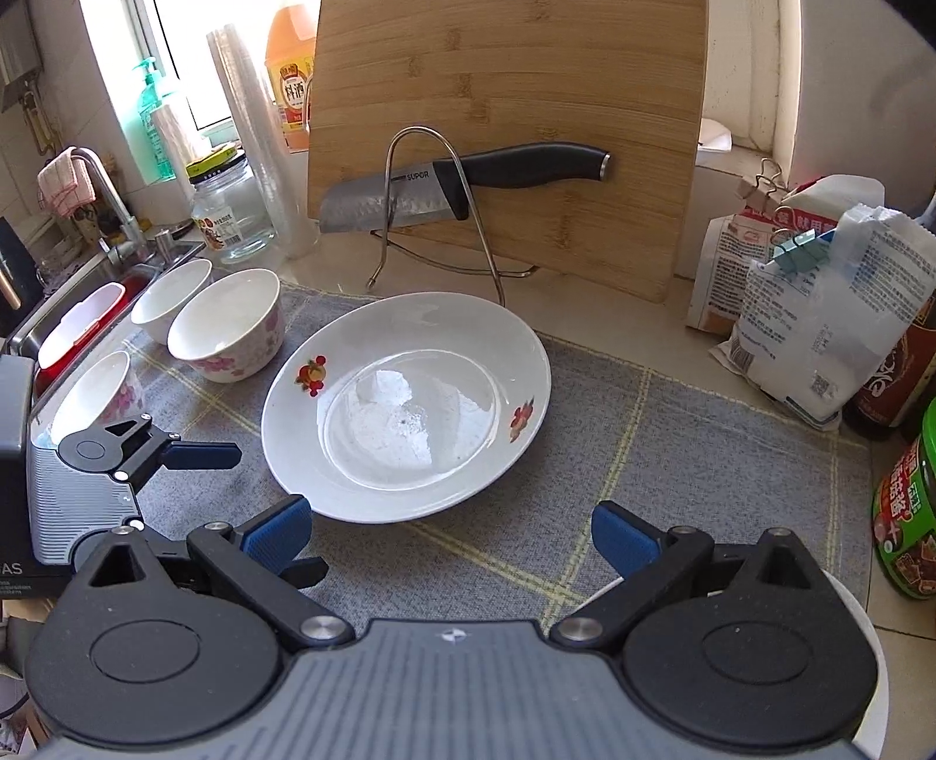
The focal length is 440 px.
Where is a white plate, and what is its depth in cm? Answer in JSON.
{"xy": [424, 381], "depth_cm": 29.1}
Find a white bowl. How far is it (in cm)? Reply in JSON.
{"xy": [222, 323], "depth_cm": 35.3}
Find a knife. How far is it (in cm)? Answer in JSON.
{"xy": [424, 191], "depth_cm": 30.1}
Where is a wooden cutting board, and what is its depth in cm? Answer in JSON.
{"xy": [612, 75], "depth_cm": 19.3}
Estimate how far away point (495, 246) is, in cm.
29.5
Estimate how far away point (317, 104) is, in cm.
33.6
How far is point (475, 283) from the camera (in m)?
0.364
